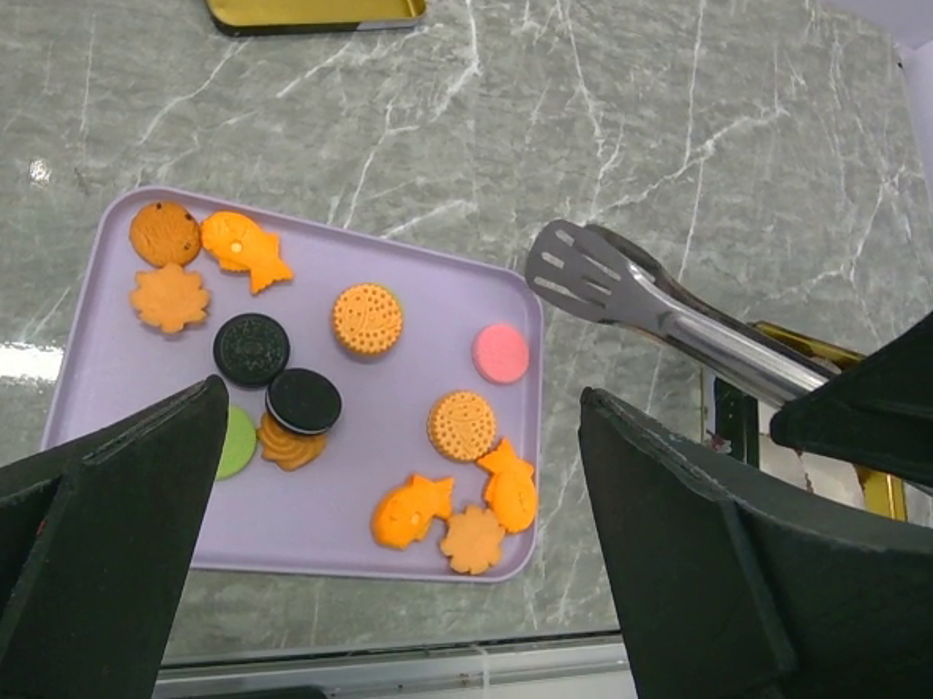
Which horizontal direction does the purple tray seen at 275,521 take toward the orange round cookie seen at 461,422 in this image, right or left?
Answer: right
Would the fingertips undershoot the orange round cookie if the gripper advanced 30 cm? Return a boolean.
Answer: false
